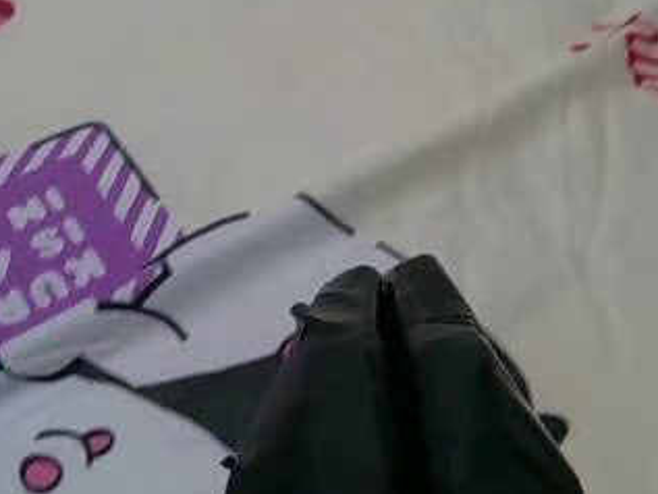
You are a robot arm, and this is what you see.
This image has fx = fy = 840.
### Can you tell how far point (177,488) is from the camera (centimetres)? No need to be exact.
approx. 18 cm

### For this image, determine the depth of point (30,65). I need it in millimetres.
approx. 289 mm

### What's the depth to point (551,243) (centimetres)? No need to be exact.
approx. 22 cm

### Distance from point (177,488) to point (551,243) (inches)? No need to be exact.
approx. 4 in

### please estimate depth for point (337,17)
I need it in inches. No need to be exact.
approx. 12 in

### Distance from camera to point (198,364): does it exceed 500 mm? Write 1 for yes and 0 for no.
0

